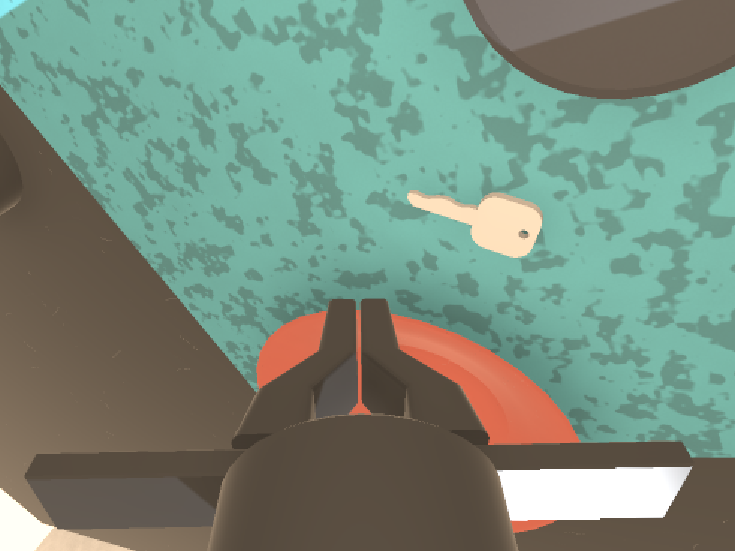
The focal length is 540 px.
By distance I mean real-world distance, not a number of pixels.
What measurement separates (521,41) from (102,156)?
22.4 centimetres

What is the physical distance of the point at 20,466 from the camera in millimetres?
741

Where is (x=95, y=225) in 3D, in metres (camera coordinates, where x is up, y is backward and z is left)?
(0.030, -0.317, 0.161)

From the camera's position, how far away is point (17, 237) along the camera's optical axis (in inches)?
14.15

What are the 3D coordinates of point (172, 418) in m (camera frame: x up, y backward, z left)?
(-0.119, -0.448, 0.162)

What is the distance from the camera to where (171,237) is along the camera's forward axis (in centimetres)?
29.7

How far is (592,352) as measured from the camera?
0.777 feet

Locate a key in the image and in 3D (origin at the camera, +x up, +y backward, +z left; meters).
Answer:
(490, 219), at (0.022, -0.210, -0.047)

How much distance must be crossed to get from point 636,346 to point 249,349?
21.8 cm

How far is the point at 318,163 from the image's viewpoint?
0.229 meters

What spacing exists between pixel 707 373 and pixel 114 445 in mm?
526

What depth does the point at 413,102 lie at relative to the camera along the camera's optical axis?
7.70 inches

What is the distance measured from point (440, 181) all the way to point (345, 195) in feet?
0.145

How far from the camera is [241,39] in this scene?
20.5cm

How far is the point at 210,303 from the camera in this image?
0.323 m
